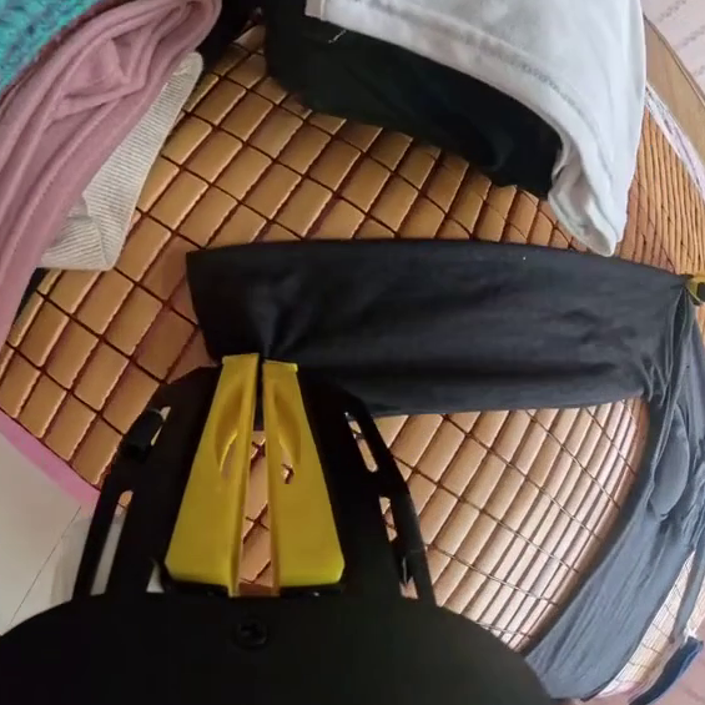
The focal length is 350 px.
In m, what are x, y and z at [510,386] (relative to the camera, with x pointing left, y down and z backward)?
(-0.105, 0.021, -0.224)

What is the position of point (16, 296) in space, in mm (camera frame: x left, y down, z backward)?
(144, -26, -105)

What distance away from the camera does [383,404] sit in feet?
0.646

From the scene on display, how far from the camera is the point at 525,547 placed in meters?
0.240

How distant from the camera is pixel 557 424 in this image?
247mm

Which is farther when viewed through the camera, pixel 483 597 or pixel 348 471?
pixel 483 597

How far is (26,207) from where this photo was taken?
0.311 feet

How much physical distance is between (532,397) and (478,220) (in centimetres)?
12.4

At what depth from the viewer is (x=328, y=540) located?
65 millimetres

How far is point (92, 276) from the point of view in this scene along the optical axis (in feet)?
0.503

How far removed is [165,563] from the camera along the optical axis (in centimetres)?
5.3

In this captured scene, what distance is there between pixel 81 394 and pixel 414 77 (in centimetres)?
23.0

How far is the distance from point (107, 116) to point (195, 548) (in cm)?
17.6

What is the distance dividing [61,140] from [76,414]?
14.2 centimetres

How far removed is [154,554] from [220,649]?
24 mm

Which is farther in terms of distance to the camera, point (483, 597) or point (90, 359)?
point (483, 597)

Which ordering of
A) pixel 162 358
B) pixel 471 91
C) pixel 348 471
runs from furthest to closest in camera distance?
pixel 162 358 → pixel 471 91 → pixel 348 471

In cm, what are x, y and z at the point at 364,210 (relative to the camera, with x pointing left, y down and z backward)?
(-1.0, -8.4, -20.2)

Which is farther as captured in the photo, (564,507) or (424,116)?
(564,507)

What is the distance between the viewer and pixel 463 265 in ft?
0.703

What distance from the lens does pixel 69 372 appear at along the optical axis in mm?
148

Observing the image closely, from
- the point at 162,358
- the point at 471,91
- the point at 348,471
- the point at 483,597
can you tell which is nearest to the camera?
the point at 348,471

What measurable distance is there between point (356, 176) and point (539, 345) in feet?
0.542
